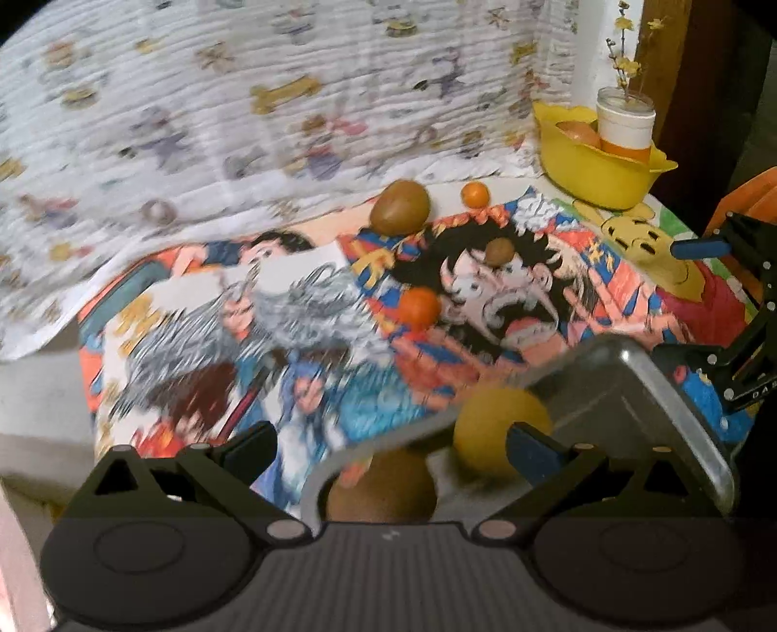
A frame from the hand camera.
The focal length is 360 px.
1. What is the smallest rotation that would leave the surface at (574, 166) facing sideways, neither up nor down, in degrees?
20 deg
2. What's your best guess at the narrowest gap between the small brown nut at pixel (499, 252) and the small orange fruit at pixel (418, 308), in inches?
3.3 in
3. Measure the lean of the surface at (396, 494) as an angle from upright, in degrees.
72 deg
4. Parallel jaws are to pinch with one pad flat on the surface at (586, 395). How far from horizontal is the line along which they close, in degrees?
88 deg
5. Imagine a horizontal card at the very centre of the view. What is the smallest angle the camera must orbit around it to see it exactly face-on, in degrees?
40 deg
